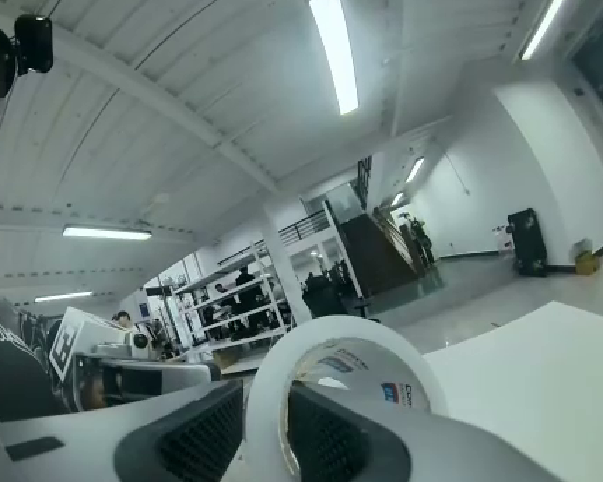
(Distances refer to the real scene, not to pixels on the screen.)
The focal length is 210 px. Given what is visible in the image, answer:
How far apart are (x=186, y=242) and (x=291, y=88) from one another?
2768mm

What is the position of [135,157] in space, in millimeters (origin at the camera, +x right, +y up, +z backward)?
(-1438, 807, -1514)

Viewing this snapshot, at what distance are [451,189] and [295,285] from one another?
3.270 metres

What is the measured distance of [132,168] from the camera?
159.6cm

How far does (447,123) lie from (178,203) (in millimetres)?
4013

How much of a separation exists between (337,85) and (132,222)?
274.9 cm

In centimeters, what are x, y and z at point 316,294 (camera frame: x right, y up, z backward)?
(16.7, -54.9, -215.1)

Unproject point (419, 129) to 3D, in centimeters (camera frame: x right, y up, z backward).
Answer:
(165.9, 159.6, -273.3)

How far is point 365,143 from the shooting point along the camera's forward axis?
9.348 feet

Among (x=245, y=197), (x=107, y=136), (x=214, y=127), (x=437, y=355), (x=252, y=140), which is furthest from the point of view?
(x=245, y=197)

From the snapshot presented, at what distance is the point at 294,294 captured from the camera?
2911 mm

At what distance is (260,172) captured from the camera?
2.578m

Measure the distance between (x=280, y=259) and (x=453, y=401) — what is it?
9.198 ft

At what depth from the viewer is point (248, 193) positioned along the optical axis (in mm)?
3107

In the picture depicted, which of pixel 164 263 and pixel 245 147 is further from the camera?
pixel 164 263

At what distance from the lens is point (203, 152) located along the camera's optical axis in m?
1.953

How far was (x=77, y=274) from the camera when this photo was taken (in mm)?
2377

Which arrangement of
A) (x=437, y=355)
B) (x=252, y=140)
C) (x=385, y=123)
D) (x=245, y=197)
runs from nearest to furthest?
(x=437, y=355) → (x=252, y=140) → (x=385, y=123) → (x=245, y=197)

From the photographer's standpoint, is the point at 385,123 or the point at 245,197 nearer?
the point at 385,123

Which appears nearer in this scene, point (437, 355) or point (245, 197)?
point (437, 355)

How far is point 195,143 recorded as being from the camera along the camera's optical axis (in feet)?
5.850

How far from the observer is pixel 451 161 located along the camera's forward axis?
124.80 inches

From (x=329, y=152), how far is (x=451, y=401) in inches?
121.75
